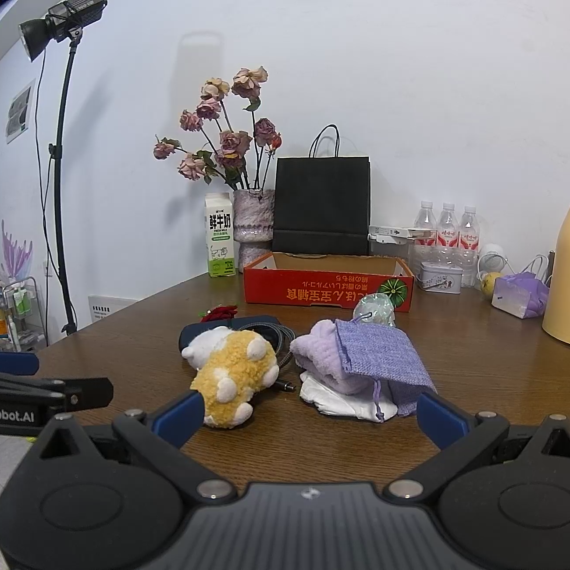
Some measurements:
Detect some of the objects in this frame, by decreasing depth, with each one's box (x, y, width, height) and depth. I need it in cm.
1. clear plastic bottle: [410, 201, 27, 76], 83.5 cm
2. milk carton: [205, 192, 30, 85], 83.3 cm
3. black paper bag: [272, 136, 98, 119], 81.1 cm
4. clear plastic bottle: [437, 203, 22, 61], 80.4 cm
5. clear plastic bottle: [459, 206, 21, 81], 79.4 cm
6. red cardboard box: [243, 253, 171, 59], 62.0 cm
7. purple drawstring pouch: [492, 272, 57, 46], 58.5 cm
8. purple fluffy cloth: [290, 320, 83, 75], 32.6 cm
9. purple fluffy cloth: [335, 320, 100, 99], 30.5 cm
10. white cloth: [299, 371, 99, 52], 30.2 cm
11. yellow plush toy: [182, 327, 97, 101], 28.9 cm

